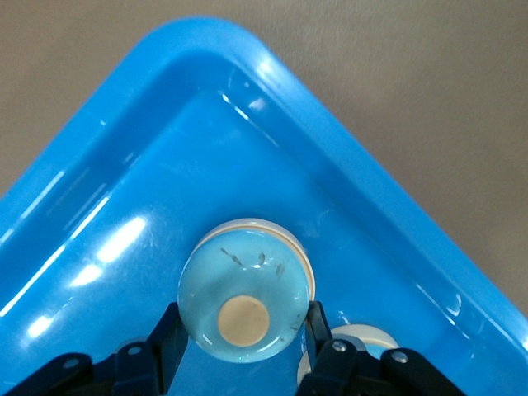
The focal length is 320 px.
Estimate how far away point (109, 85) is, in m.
0.12
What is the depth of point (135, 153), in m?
0.15
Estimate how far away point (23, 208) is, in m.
0.13
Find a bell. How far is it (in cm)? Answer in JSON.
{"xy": [246, 302], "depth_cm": 12.3}
